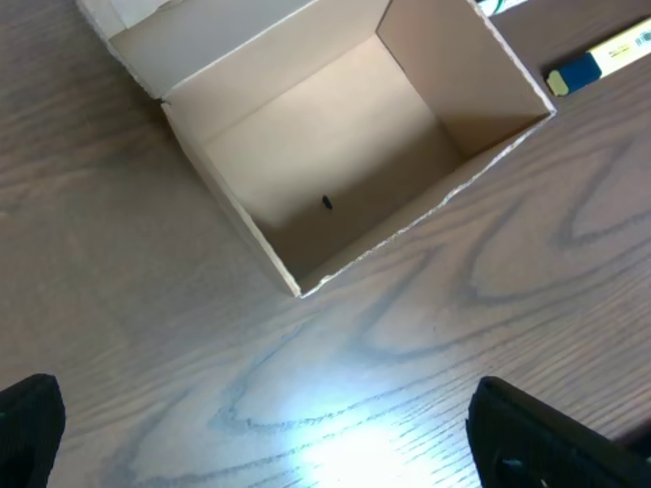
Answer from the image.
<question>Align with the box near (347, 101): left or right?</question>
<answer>right</answer>
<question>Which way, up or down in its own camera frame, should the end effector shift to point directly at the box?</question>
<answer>up</answer>
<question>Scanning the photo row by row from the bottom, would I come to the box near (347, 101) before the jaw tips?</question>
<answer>no</answer>
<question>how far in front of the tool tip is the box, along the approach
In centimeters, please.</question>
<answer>30.2 cm</answer>
